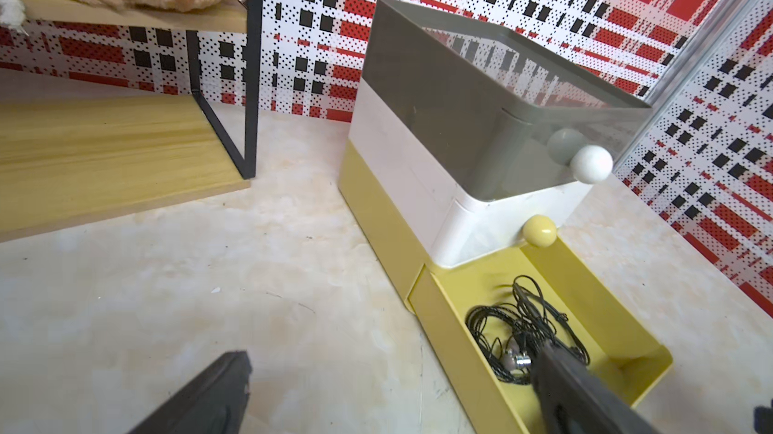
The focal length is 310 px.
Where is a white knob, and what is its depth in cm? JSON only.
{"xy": [590, 162], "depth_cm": 23.2}
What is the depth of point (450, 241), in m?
0.244
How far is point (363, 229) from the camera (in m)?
0.361
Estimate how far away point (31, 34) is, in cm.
39.3
